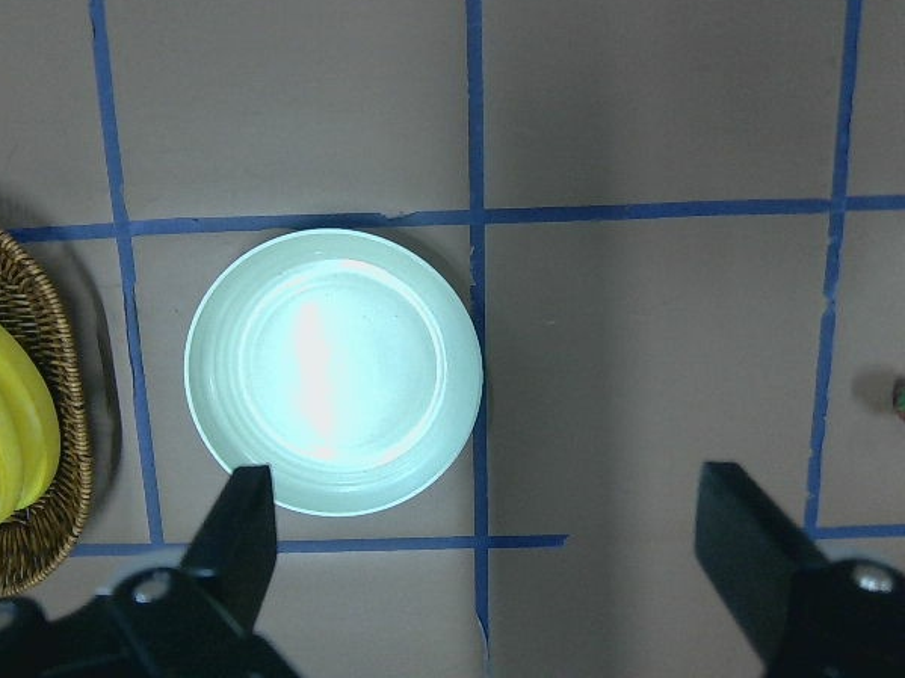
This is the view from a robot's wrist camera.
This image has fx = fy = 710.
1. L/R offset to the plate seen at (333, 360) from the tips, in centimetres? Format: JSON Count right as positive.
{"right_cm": -8.8}
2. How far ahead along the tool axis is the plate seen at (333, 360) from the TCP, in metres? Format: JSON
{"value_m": 0.319}
